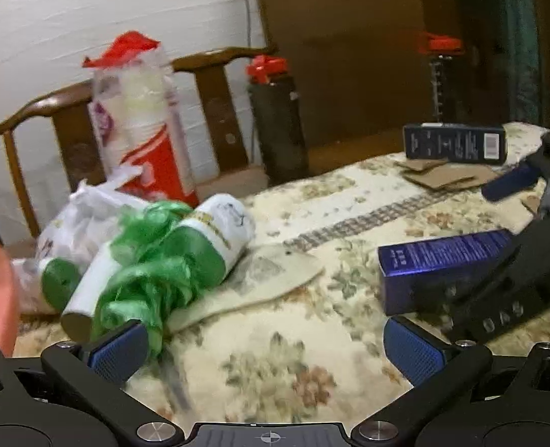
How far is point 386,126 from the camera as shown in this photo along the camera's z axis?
3.167ft

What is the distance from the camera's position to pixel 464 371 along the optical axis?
0.078 m

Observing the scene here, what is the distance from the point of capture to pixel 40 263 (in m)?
0.295

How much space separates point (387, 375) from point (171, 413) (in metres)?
0.125

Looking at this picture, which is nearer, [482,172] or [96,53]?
[482,172]

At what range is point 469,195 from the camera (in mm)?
366

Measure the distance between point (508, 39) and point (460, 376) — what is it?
1.254m

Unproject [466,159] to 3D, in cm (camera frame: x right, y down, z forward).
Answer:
(24.7, -8.3, 44.0)

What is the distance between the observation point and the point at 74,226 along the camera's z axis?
0.360 metres

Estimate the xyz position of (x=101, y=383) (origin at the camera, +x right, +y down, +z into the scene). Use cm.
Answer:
(-3.9, 3.6, 7.4)

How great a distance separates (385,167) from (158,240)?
0.313 meters

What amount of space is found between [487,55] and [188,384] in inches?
39.16

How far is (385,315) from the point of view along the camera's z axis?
0.789 feet

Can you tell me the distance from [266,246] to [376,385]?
7.08 inches

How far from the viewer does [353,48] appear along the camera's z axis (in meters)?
0.963

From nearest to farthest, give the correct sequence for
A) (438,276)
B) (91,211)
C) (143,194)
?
(438,276), (91,211), (143,194)

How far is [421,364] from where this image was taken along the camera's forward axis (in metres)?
0.106

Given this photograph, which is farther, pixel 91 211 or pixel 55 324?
pixel 91 211

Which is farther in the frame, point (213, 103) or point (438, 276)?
point (213, 103)

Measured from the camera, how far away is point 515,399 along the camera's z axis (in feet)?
0.200

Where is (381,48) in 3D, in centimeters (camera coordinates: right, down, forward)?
(27.0, -44.1, 85.7)

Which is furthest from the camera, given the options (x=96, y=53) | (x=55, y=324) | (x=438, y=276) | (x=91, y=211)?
(x=96, y=53)

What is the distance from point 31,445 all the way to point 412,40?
911mm
